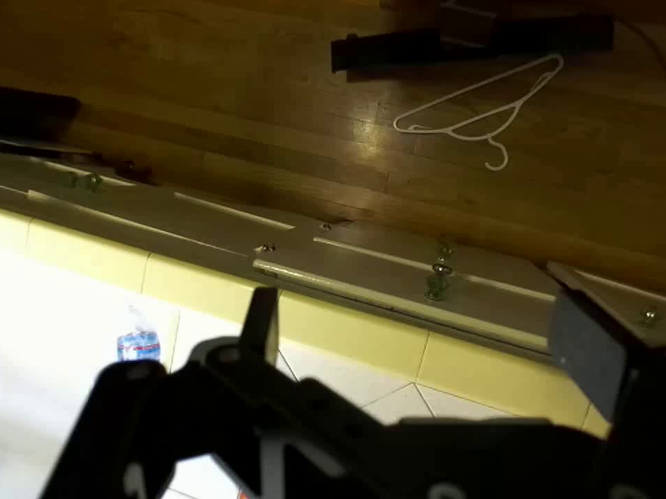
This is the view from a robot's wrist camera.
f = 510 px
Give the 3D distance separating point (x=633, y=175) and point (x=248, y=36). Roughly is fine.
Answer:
around 104 centimeters
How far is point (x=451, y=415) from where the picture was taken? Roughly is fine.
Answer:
around 50 centimeters
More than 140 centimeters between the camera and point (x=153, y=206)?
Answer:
no
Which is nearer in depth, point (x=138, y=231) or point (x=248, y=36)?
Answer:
point (x=138, y=231)
